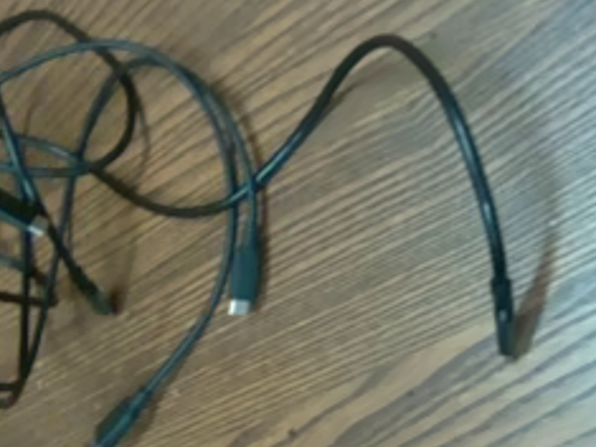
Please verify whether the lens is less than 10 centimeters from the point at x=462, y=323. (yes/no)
no
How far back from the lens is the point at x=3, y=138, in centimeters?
43.2 centimeters
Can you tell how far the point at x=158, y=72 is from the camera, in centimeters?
40.7 centimeters
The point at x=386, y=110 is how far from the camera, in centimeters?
33.9 centimeters
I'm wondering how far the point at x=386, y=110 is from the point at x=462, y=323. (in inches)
3.6 inches
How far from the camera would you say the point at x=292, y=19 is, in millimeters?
365 millimeters
